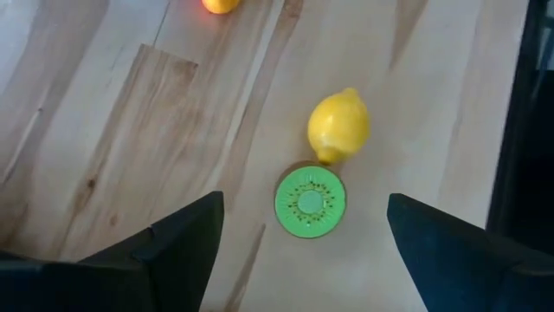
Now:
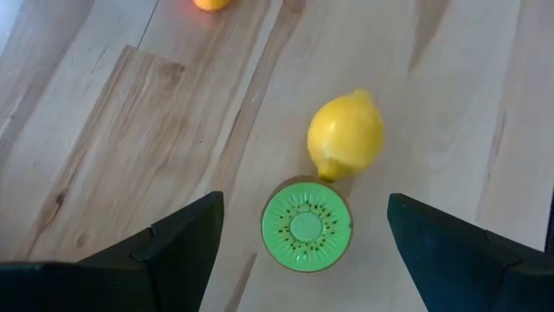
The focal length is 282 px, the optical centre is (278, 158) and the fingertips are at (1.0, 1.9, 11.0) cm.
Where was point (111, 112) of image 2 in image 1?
[132, 106]
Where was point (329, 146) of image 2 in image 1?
[327, 136]
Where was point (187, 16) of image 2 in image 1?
[197, 17]
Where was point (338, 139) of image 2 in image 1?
[334, 131]
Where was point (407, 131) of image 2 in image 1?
[386, 121]
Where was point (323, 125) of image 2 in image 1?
[321, 118]
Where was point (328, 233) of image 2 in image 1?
[327, 206]
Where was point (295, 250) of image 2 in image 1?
[301, 221]
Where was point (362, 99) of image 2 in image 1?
[352, 96]
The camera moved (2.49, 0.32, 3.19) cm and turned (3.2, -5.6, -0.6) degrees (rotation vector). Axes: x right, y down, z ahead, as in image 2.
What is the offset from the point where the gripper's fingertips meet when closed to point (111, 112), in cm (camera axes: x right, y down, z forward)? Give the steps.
In image 1: (132, 106)
Lens distortion: small
Corrected for the turn = (132, 106) rotated by (-3.2, 5.6, 0.6) degrees = (167, 123)
Disparity in x = 167 - 111 = 56 px
Pixels from centre = 167 - 278 = -111 px
Depth = (focal length * move right - pixels from centre * move ahead) / disparity = (282 * 2.49 - (-111) * 3.19) / 56 = (702.18 - (-354.09)) / 56 = 1056.27 / 56 = 18.9 cm
Right of the camera = (x - centre x) * depth / focal length = (111 - 278) * 18.9 / 282 = -11.2 cm
Down from the camera = (y - centre y) * depth / focal length = (112 - 158) * 18.9 / 282 = -3.1 cm
Offset = (right, down, depth) - fingertips = (-11.2, -3.1, 18.9) - (1.0, 1.9, 11.0) = (-12.2, -5.0, 7.9) cm
Would closing now pinch that exact spot? no
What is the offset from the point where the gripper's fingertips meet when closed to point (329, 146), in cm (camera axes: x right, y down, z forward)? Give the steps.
In image 1: (327, 136)
Lens distortion: small
Corrected for the turn = (327, 136) rotated by (-3.2, 5.6, 0.6) degrees = (356, 152)
Disparity in x = 356 - 329 = 27 px
Pixels from centre = 356 - 278 = 78 px
Depth = (focal length * move right - pixels from centre * move ahead) / disparity = (282 * 2.49 - 78 * 3.19) / 27 = (702.18 - 248.82) / 27 = 453.36 / 27 = 16.8 cm
Right of the camera = (x - centre x) * depth / focal length = (329 - 278) * 16.8 / 282 = 3.0 cm
Down from the camera = (y - centre y) * depth / focal length = (146 - 158) * 16.8 / 282 = -0.7 cm
Offset = (right, down, depth) - fingertips = (3.0, -0.7, 16.8) - (1.0, 1.9, 11.0) = (2.0, -2.6, 5.8) cm
Would closing now pinch that exact spot? no
